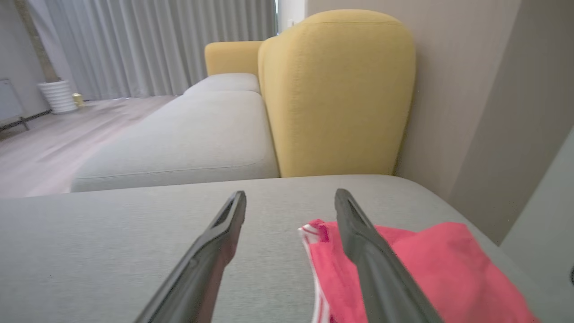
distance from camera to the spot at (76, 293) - 22.5 centimetres
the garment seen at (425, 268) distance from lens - 21.3 centimetres
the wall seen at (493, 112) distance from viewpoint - 37.5 centimetres
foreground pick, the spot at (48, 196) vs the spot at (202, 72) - the spot at (48, 196)
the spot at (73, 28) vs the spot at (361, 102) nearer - the spot at (361, 102)
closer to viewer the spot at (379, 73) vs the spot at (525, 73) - the spot at (525, 73)
